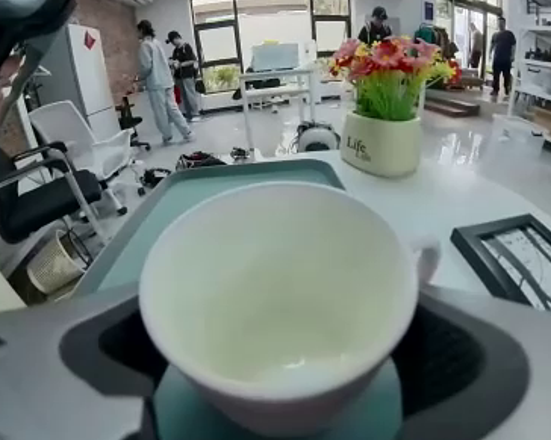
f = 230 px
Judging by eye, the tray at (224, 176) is 0.322 m from the camera.
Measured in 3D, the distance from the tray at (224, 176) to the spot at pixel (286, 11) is 4.957 m.
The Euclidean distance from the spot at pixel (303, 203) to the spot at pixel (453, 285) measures 0.145 m.
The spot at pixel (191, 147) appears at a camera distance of 2.621 m.
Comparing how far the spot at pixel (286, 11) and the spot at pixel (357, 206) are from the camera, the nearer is the spot at pixel (357, 206).
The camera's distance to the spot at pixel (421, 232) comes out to 0.201 m.
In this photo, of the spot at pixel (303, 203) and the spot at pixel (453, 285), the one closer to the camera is the spot at pixel (303, 203).
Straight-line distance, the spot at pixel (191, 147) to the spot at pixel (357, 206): 2.880 m.
